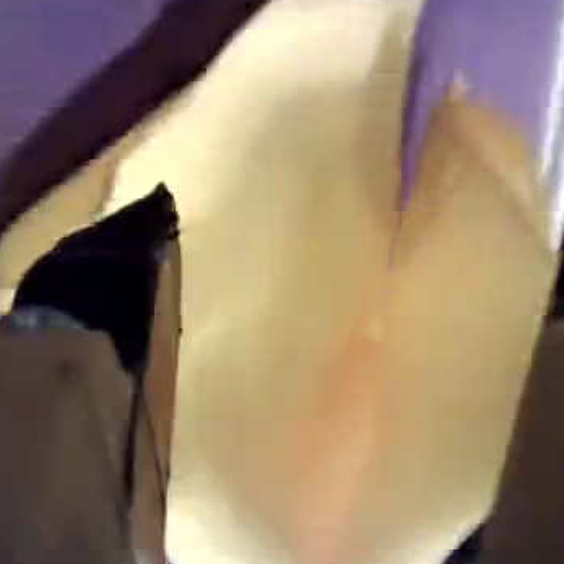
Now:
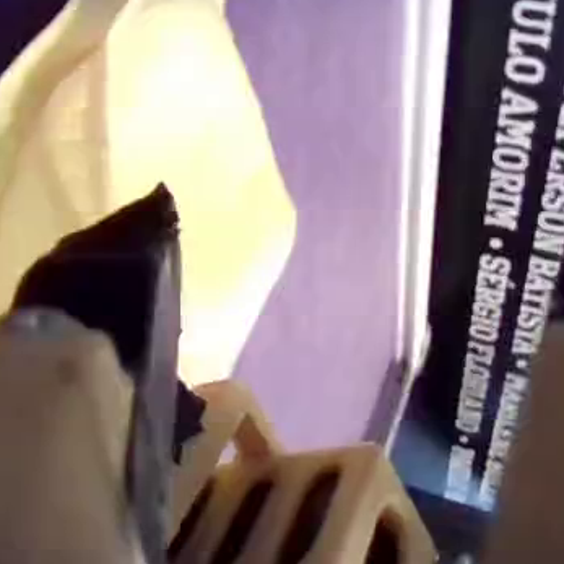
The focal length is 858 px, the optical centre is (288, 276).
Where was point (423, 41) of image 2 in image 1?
out of view
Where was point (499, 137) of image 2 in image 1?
out of view
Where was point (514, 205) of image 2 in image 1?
out of view
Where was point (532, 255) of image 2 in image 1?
out of view
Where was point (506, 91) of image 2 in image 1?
out of view
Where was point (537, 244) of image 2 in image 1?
out of view
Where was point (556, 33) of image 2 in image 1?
out of view
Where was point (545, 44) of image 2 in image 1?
out of view
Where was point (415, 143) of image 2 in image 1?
[555, 151]
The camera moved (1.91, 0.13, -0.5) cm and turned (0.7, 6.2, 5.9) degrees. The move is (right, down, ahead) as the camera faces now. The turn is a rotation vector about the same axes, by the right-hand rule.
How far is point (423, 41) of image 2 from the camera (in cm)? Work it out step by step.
Match in image 1: out of view, so can't triangulate
Estimated depth ≈ 55.4 cm
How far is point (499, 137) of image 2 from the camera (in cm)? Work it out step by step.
Match in image 1: out of view, so can't triangulate
Estimated depth ≈ 67.4 cm
